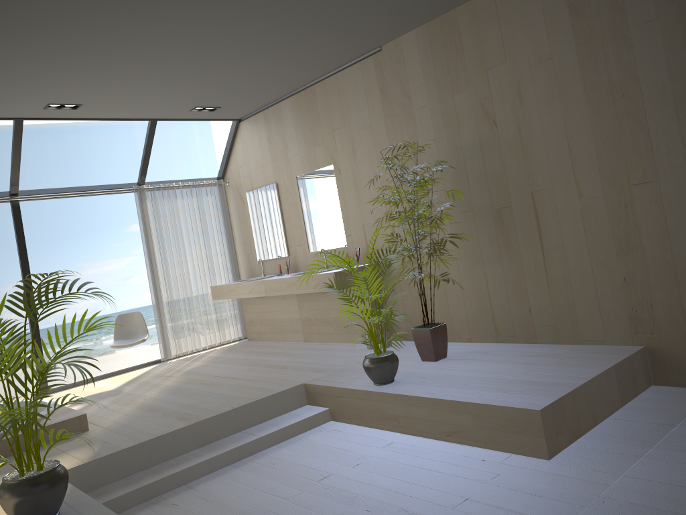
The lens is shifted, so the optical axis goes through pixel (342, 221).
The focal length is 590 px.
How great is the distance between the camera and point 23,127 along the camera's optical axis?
619 inches

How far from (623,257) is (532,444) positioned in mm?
1574

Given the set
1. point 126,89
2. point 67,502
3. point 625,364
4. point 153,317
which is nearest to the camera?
point 67,502

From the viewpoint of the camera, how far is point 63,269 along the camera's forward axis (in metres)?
15.8

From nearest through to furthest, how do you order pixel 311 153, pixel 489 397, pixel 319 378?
pixel 489 397 < pixel 319 378 < pixel 311 153

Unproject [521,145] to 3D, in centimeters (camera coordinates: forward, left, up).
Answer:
(452, -136, 58)

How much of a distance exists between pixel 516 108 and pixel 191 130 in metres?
14.5

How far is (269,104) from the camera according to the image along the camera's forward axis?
6.87 meters

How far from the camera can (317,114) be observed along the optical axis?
6271mm

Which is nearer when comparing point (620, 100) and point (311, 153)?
point (620, 100)

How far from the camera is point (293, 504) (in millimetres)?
3100

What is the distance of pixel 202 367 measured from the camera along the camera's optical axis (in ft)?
20.3

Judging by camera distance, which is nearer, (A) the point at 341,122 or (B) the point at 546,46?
(B) the point at 546,46

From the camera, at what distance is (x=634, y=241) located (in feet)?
13.0

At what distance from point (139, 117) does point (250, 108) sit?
1.24 m

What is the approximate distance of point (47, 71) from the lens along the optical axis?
466cm

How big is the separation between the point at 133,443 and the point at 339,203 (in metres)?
3.15

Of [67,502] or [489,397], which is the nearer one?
[67,502]

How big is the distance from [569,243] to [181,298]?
4.66m

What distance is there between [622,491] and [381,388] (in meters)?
1.75

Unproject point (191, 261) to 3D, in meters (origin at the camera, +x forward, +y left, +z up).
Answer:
(7.29, 1.87, -0.49)

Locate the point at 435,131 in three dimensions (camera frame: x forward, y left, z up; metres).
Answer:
(5.12, -0.80, 0.78)

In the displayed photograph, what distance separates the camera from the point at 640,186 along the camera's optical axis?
12.8 ft
